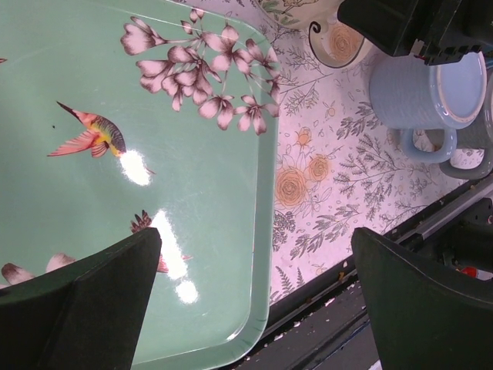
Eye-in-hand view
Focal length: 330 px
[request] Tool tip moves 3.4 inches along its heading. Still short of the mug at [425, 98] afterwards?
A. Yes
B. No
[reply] A
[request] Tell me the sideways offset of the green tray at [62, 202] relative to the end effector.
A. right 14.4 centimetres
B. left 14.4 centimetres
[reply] B
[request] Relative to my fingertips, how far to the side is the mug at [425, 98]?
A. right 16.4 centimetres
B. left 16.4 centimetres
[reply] A
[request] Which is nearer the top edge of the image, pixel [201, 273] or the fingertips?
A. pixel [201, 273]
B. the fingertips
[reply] B
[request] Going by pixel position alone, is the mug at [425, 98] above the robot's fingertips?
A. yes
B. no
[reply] A
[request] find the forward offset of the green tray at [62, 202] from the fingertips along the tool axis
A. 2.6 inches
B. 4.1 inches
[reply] A
